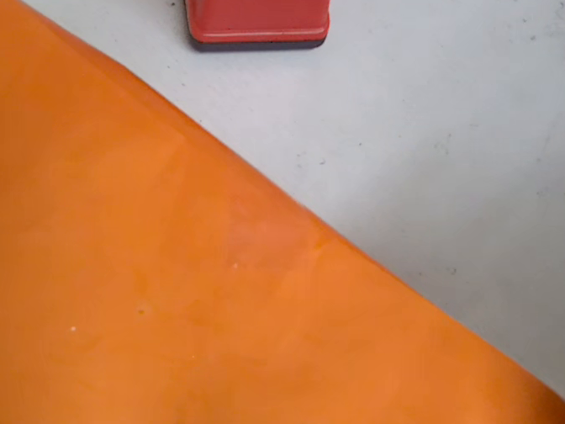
Input: Work out how far point (351, 177) is from the camera's viewpoint. Report lengths in centimetres. Round it. Return JSON.
Output: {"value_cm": 24}
Input: Distance between point (30, 421) and point (343, 83) please
Report lengths in centimetres. Round it. Return JSON.
Output: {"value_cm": 20}
Input: whats closer to the camera point (30, 421) or point (343, 83)
Return JSON.
Output: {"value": "point (30, 421)"}
Input: Estimate depth: point (167, 423). Report lengths in centimetres. Round it. Return JSON.
Output: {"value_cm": 10}
